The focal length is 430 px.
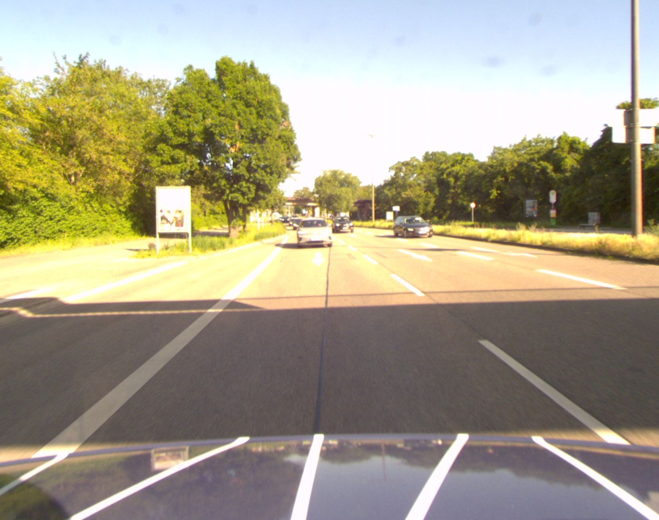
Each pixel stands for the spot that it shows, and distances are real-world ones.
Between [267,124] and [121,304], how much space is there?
1884 cm

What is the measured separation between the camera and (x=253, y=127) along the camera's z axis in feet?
82.5

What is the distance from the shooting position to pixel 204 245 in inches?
737

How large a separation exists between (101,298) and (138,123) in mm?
25362

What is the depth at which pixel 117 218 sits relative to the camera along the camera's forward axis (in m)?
27.6

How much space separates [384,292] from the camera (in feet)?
29.1

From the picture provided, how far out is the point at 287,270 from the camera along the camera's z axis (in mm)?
13951

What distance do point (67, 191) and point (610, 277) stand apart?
77.0ft

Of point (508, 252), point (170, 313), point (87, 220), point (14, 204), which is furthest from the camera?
point (87, 220)

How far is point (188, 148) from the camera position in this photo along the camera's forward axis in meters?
25.8

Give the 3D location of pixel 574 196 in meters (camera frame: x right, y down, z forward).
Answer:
(25.46, -6.72, 44.79)

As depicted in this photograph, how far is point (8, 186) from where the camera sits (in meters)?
15.5

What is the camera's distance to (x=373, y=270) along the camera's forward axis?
12.2 m

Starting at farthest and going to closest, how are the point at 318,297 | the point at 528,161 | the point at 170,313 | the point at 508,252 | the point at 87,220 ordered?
the point at 528,161
the point at 87,220
the point at 508,252
the point at 318,297
the point at 170,313

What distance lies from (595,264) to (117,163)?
24683mm

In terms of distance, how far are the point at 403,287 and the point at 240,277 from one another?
5.33 meters

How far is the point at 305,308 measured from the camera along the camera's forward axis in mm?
7934

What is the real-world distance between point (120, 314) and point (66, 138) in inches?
801

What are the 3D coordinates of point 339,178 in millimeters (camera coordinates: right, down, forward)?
(1650, -14809, 76430)

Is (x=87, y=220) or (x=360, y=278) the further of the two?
(x=87, y=220)

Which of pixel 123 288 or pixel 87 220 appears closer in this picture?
pixel 123 288

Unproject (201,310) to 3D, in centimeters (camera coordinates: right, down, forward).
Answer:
(-244, 94, 811)

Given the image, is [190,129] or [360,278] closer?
[360,278]
